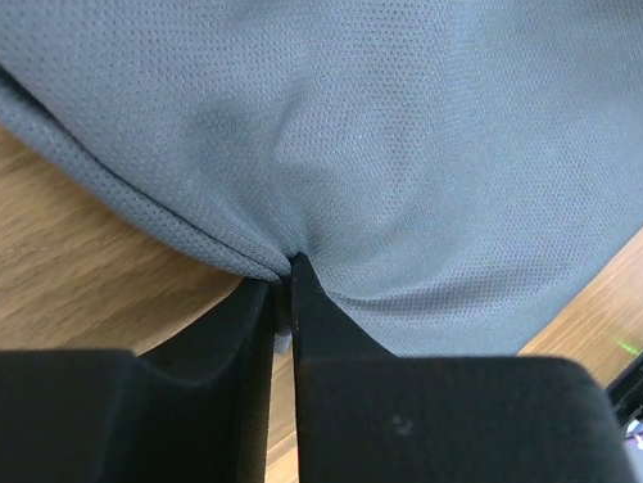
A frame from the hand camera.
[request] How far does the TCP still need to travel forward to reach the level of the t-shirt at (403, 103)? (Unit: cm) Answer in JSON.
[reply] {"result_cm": 2.1}
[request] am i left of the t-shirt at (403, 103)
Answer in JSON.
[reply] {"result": true}
